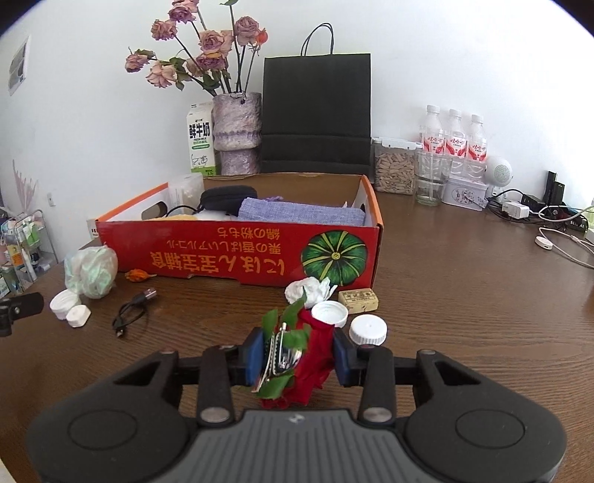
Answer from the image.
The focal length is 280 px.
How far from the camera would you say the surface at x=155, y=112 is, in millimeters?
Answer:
733 mm
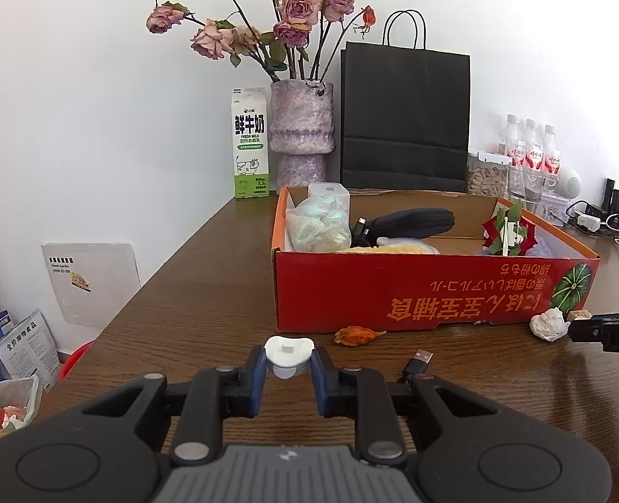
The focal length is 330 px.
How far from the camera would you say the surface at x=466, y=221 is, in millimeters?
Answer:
461 mm
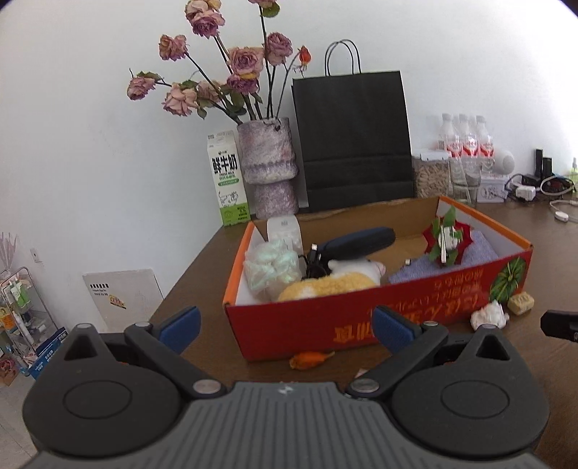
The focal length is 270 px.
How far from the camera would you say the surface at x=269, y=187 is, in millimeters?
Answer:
629 mm
